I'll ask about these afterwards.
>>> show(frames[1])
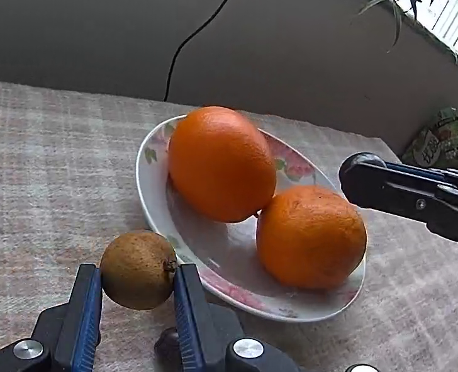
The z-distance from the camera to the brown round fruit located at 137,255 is 11.7 centimetres.
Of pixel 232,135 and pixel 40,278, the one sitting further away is pixel 232,135.
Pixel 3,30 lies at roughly 33.7 centimetres from the camera.
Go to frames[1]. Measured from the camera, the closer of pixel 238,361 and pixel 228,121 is pixel 238,361.
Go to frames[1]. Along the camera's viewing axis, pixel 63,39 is 38.0 centimetres out.
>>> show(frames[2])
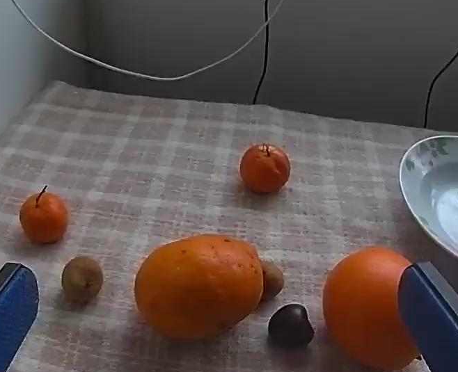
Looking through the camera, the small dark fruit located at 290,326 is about 24.3 centimetres away.
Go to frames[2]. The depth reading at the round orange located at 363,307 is 22.0 centimetres.
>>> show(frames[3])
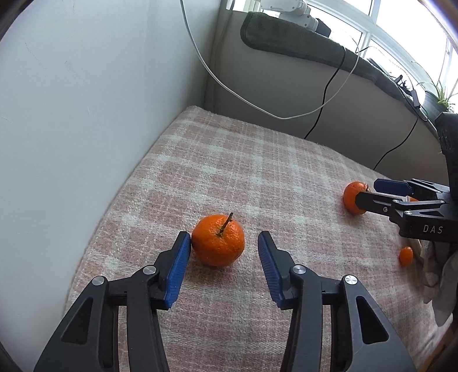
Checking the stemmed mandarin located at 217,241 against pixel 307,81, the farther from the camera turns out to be pixel 307,81.
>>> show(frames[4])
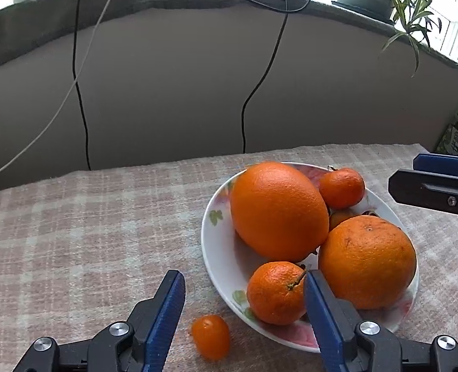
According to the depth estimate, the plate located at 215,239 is 18.7 centimetres from the camera.
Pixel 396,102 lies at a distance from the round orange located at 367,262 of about 53.0 centimetres.
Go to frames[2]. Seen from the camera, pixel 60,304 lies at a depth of 25.8 centimetres.
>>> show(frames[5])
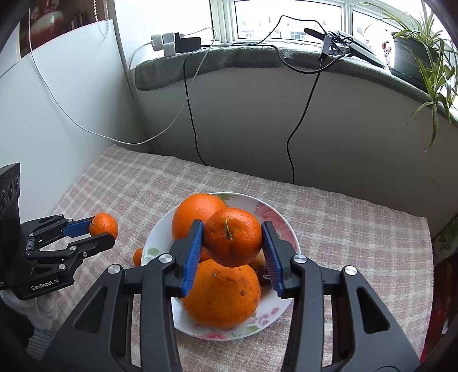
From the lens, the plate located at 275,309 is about 13.0 centimetres away.
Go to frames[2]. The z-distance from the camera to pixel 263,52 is 54.0 centimetres.
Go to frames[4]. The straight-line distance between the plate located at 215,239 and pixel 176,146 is 26.4 centimetres.
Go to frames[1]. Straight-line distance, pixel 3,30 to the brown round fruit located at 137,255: 35.7 centimetres.
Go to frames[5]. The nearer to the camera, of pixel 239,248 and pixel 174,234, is pixel 239,248.
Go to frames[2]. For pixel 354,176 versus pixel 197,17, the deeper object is pixel 197,17.
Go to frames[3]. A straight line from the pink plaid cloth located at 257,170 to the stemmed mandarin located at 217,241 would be 11.0 centimetres long.
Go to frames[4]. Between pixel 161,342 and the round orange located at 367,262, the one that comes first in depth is pixel 161,342.
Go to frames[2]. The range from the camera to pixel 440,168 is 37.1 centimetres.
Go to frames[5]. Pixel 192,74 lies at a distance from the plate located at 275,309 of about 42.2 centimetres.
